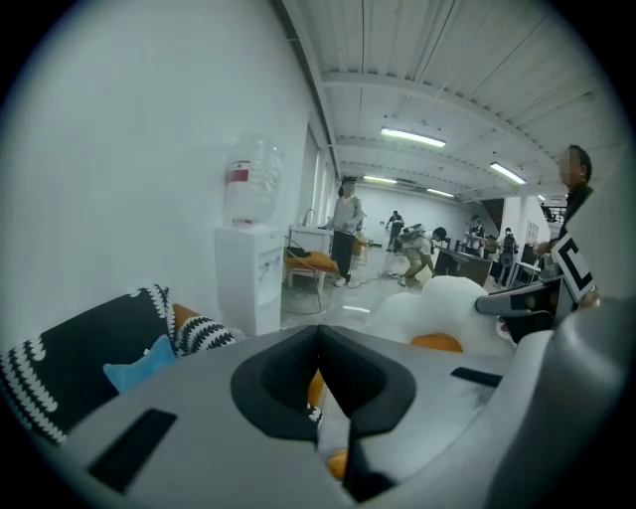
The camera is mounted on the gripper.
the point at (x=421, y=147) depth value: 296 cm
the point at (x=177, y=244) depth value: 53 cm
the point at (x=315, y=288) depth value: 213 cm
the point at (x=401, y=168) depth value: 453 cm
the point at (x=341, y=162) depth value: 494 cm
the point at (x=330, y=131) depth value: 276 cm
